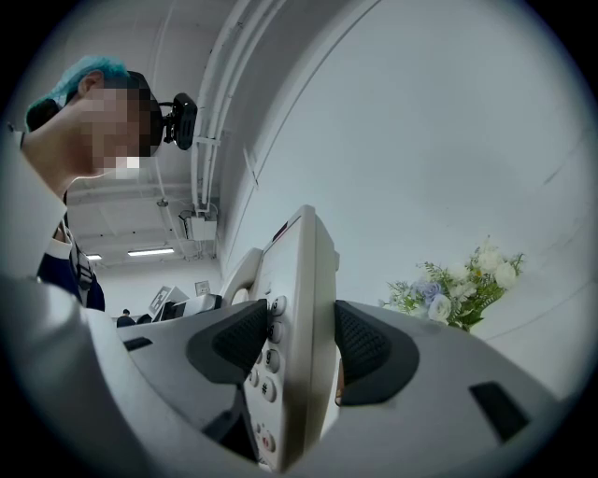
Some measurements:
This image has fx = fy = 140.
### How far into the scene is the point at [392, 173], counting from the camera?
about 38.0cm

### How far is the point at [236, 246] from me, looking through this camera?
about 199.0cm

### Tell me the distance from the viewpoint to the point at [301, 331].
about 7.1cm

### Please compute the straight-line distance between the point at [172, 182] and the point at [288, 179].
about 260.2cm

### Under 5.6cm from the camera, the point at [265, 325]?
no

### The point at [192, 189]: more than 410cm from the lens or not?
no

